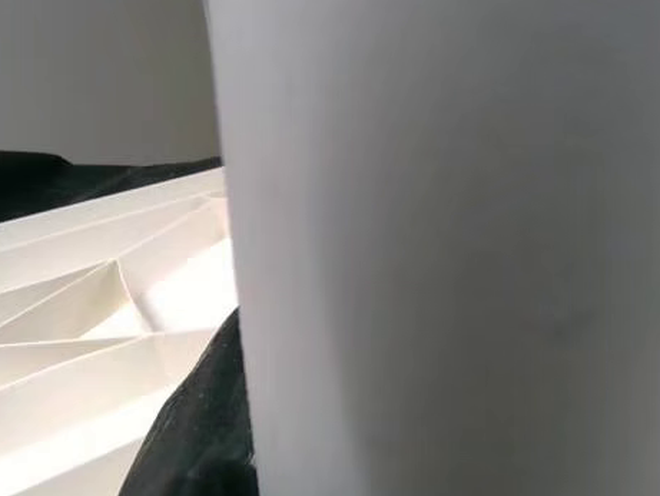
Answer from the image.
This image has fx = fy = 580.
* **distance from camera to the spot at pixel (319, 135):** 4.8 cm.
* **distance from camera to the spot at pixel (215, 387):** 6.6 cm.
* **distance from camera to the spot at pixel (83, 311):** 28.4 cm.
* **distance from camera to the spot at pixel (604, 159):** 4.3 cm.
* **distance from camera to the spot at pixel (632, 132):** 4.2 cm.
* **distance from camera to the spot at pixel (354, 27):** 4.4 cm.
